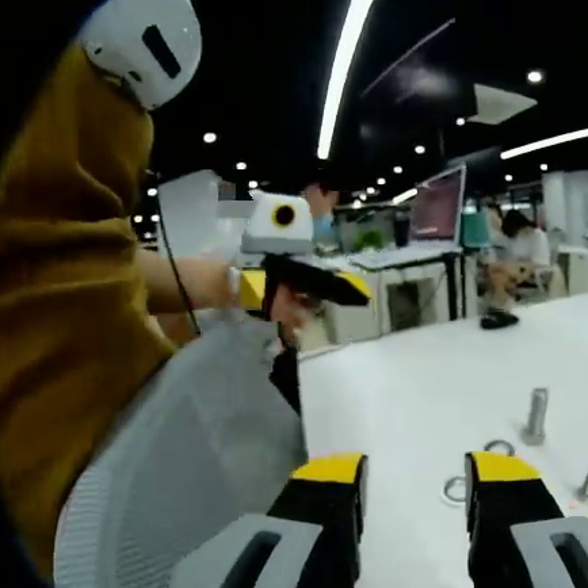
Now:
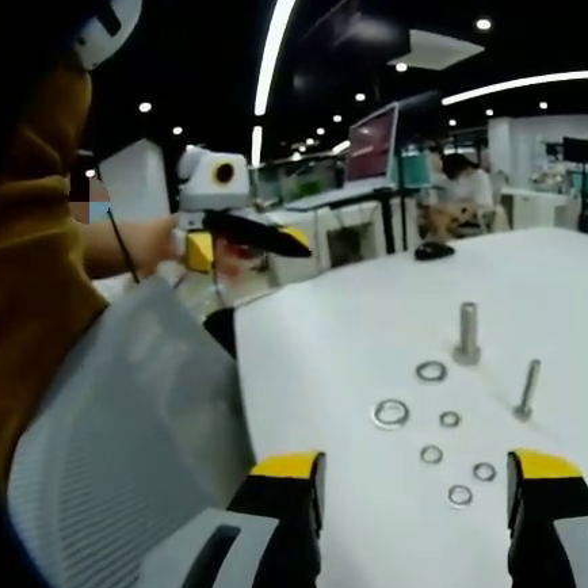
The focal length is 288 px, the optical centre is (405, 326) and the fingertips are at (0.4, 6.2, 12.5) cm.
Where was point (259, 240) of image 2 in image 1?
[318, 287]
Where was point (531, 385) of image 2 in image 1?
out of view
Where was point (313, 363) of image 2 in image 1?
[380, 431]
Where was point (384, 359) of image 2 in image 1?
[449, 433]
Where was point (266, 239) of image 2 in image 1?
[324, 285]
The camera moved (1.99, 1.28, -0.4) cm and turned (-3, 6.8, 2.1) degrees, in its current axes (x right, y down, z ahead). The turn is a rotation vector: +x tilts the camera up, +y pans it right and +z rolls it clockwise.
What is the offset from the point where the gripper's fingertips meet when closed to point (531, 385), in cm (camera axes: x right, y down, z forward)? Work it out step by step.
Match in image 1: out of view, so can't triangulate
Depth by eye ~ 21.8 cm
Right of the camera ~ 10.5 cm
Down from the camera ~ 4.8 cm
Offset = (right, down, depth) - fingertips = (10.5, 4.8, 21.8) - (0.4, 6.2, 12.5) = (10.1, -1.4, 9.3) cm
Between the fingers? no
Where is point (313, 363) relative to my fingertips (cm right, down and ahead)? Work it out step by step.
Match in image 1: (380, 431)
Lens distortion: too large to triangulate
Depth by eye ~ 33.4 cm
Right of the camera ~ -11.1 cm
Down from the camera ~ 4.5 cm
Offset = (right, down, depth) - fingertips = (-11.1, 4.5, 33.4) - (0.4, 6.2, 12.5) = (-11.5, -1.7, 20.9) cm
Between the fingers? no
